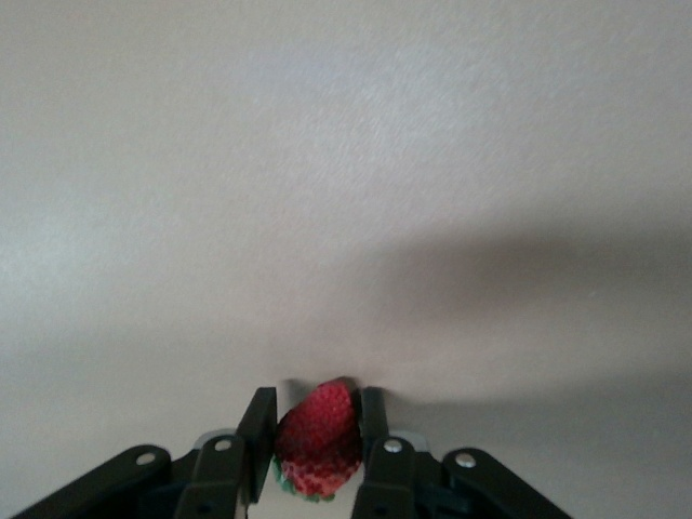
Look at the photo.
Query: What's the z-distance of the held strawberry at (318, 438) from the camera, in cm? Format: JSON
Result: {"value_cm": 13.8}
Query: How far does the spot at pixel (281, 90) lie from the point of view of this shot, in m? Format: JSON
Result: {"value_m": 0.148}
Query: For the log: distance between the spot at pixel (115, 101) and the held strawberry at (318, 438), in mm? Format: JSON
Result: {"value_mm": 155}
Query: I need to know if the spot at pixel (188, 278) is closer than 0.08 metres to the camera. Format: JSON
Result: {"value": false}
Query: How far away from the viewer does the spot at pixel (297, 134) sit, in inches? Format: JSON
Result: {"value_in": 5.9}
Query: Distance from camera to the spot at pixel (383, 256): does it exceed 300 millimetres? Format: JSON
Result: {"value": false}
